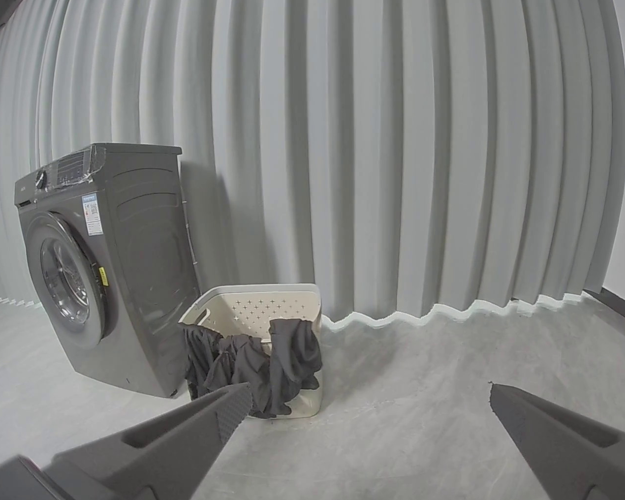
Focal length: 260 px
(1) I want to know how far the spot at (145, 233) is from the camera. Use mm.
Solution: Maybe 775 millimetres.
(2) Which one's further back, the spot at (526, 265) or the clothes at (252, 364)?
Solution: The spot at (526, 265) is further away.
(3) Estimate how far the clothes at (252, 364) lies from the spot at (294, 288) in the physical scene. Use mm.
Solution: Around 303 millimetres.
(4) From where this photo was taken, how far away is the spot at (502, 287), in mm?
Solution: Somewhere near 1042 millimetres.
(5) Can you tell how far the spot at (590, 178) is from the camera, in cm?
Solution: The depth is 79.8 centimetres.
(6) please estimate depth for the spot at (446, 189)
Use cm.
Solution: It's about 100.7 centimetres away.
